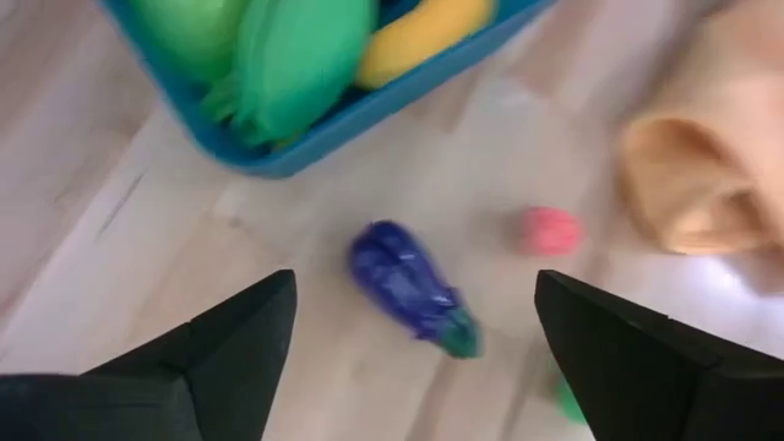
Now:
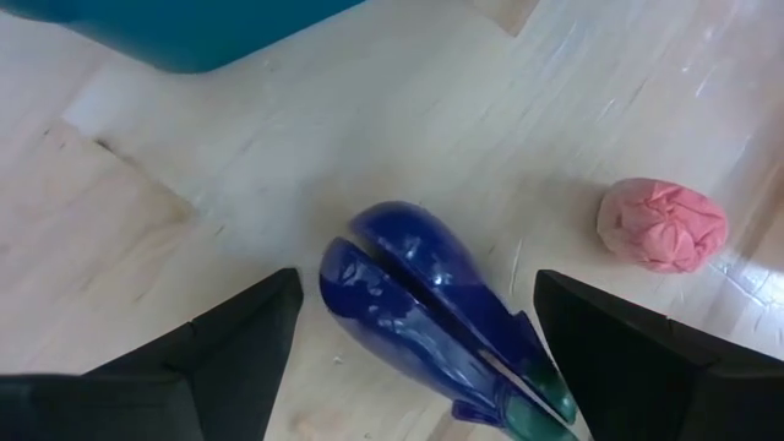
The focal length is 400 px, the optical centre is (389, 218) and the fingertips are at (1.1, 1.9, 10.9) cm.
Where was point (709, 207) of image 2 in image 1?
[568, 218]
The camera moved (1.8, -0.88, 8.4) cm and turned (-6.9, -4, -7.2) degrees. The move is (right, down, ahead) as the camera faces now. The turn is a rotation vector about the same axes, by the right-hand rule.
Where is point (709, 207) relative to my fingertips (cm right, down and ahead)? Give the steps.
In image 1: (568, 218)
Lens distortion: small
With the camera's turn undone = (568, 218) rotated by (6.9, 4, 7.2) degrees = (605, 194)
Parallax in x = 605 − 709 = -104 px
Pixels from centre = 605 − 389 = 216 px
Depth = (focal length × move right − pixels from centre × move ahead) / parallax = (400 × 1.8 − 216 × 8.4) / (-104) = (720 − 1814.4) / (-104) = -1094.4 / (-104) = 10.5 cm
Right of the camera = (x − centre x) × depth / focal length = (709 − 389) × 10.5 / 400 = 8.4 cm
Down from the camera = (y − centre y) × depth / focal length = (207 − 218) × 10.5 / 400 = -0.3 cm
Offset = (right, down, depth) − fingertips = (8.4, -0.3, 10.5) − (1.1, 1.9, 10.9) = (7.3, -2.2, -0.4) cm
Between the fingers? no
